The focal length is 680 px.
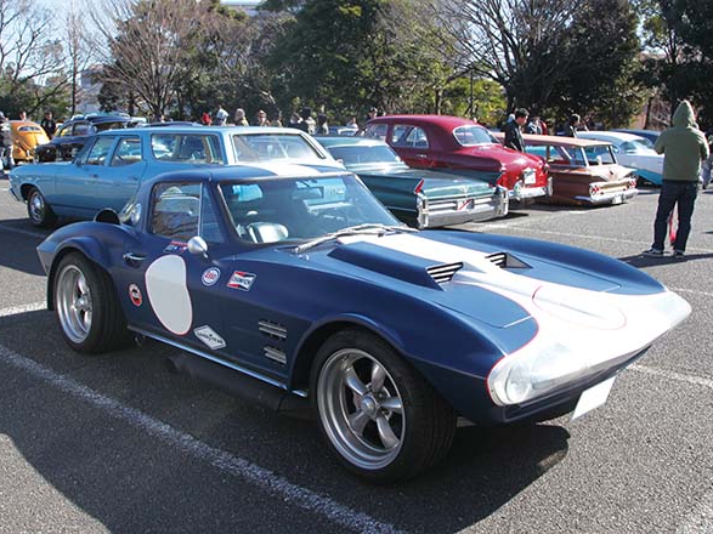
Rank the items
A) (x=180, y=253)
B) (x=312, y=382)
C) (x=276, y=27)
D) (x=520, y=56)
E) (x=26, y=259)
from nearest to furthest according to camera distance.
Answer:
(x=312, y=382)
(x=180, y=253)
(x=26, y=259)
(x=520, y=56)
(x=276, y=27)

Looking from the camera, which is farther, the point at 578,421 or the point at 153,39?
the point at 153,39

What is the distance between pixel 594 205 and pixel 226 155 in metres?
8.26

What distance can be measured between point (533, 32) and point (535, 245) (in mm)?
25246

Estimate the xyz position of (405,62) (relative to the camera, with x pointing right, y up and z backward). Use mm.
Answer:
(2363, 9937, -32808)

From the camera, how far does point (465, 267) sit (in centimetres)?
341

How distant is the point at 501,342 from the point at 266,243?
1560mm

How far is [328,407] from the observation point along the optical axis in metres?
3.07

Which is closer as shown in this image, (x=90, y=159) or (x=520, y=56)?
(x=90, y=159)

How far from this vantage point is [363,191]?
4.46 m

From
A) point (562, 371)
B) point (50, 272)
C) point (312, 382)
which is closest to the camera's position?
point (562, 371)

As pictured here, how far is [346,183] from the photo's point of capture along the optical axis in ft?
14.4

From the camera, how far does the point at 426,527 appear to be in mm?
2630

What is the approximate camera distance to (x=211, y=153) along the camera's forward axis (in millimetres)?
7458

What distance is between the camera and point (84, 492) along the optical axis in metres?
2.93

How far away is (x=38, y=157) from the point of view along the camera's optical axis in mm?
18196

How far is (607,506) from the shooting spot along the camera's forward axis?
2.76 m

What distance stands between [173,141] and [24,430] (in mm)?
5063

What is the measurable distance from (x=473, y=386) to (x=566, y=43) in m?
28.8

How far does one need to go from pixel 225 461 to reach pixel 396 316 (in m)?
1.13

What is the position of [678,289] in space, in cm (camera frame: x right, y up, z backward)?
(310, -22, -646)

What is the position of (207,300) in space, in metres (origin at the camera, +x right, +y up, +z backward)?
(-0.79, -0.18, -3.59)
